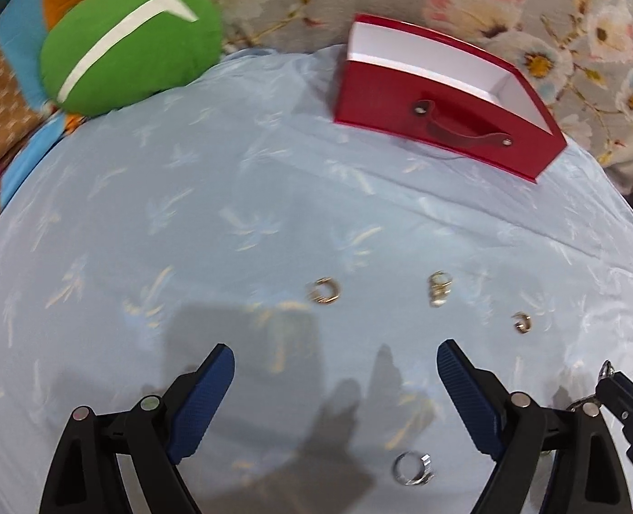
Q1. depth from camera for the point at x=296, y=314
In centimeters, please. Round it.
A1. Its depth is about 17 centimeters.

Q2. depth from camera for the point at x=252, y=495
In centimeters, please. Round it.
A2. Its depth is about 10 centimeters.

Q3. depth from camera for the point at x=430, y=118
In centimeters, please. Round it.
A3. Its depth is about 26 centimeters.

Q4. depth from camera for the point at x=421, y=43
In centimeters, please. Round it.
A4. Its depth is about 37 centimeters.

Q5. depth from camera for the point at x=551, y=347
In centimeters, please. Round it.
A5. Its depth is about 17 centimeters.

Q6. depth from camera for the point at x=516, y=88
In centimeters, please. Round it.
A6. Its depth is about 35 centimeters.

